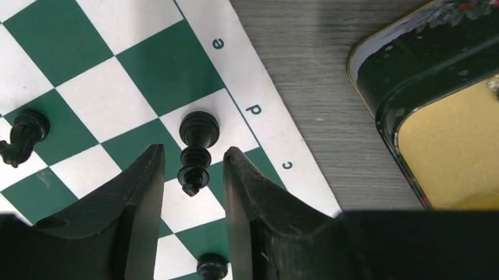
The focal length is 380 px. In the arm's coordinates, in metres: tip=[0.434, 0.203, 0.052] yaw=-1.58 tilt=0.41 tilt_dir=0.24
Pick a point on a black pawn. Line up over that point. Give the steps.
Black pawn: at (199, 126)
Spot straight below the gripper: (199, 113)
Error right in the picture ~ 0.000 m
Error up in the picture ~ -0.004 m
Picture right, in the arm's axes = (cos(yaw), sin(yaw)) = (cos(-1.58), sin(-1.58)) = (-0.009, -1.000)
Picture up, in the arm's axes = (-sin(yaw), cos(yaw)) = (1.000, -0.009)
Move = error right * picture right + error up * picture up = 0.000 * (-0.009, -1.000) + (-0.004) * (1.000, -0.009) = (-0.004, 0.000) m
Target = tip + move = (0.434, 0.203) + (-0.004, 0.000) = (0.430, 0.203) m
Length of the move = sqrt((-0.004)**2 + 0.000**2) = 0.004 m
Lined up before moving (within 0.02 m)? 0.004 < 0.02, so yes
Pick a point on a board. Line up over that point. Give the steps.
Board: at (38, 2)
Spot straight below the gripper: (199, 113)
Error right in the picture ~ -0.070 m
Error up in the picture ~ 0.051 m
Picture right, in the arm's axes = (cos(yaw), sin(yaw)) = (cos(-1.58), sin(-1.58)) = (-0.009, -1.000)
Picture up, in the arm's axes = (-sin(yaw), cos(yaw)) = (1.000, -0.009)
Move = error right * picture right + error up * picture up = -0.070 * (-0.009, -1.000) + 0.051 * (1.000, -0.009) = (0.052, 0.070) m
Target = tip + move = (0.434, 0.203) + (0.052, 0.070) = (0.486, 0.273) m
Length of the move = sqrt(0.052**2 + 0.070**2) = 0.087 m
Lined up before moving (within 0.02 m)? 0.087 >= 0.02, so no
